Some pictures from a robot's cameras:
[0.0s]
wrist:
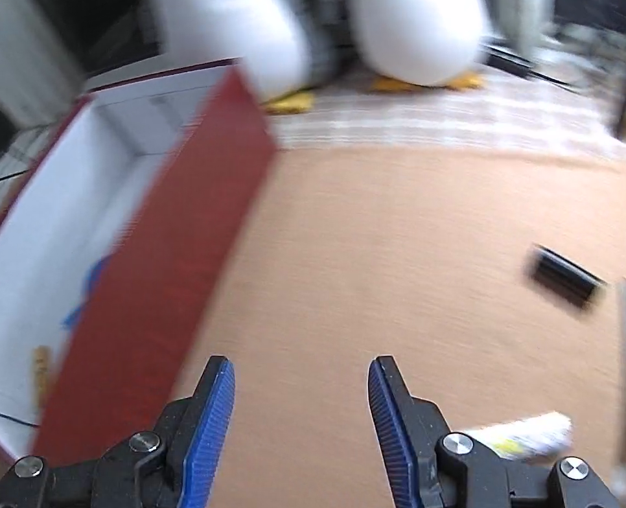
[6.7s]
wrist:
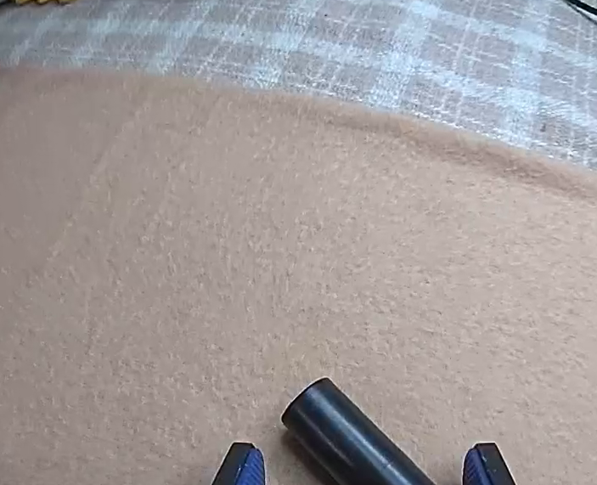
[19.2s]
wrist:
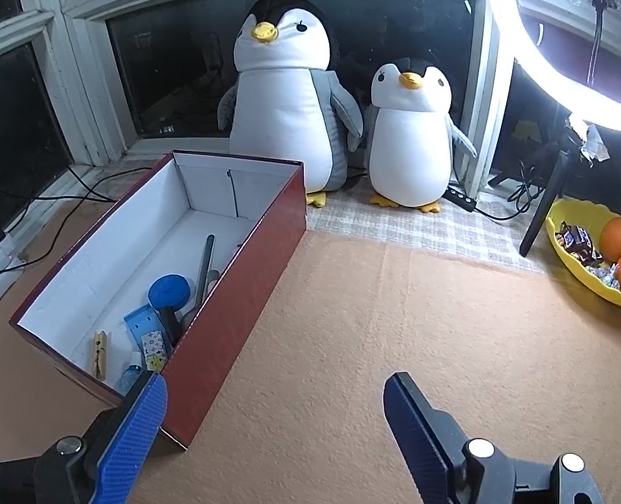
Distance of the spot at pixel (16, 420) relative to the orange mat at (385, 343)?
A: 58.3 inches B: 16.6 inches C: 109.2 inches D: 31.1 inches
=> B
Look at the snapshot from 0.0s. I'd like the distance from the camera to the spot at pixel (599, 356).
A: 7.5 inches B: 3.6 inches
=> A
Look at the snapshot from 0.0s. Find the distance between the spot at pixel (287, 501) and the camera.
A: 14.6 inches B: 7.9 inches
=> B
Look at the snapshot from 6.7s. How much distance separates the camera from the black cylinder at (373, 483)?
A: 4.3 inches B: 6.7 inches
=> A
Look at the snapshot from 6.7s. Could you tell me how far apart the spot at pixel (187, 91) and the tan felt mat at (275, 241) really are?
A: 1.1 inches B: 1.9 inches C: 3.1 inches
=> C
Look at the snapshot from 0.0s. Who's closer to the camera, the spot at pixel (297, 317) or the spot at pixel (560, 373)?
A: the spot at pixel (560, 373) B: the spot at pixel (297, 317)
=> A
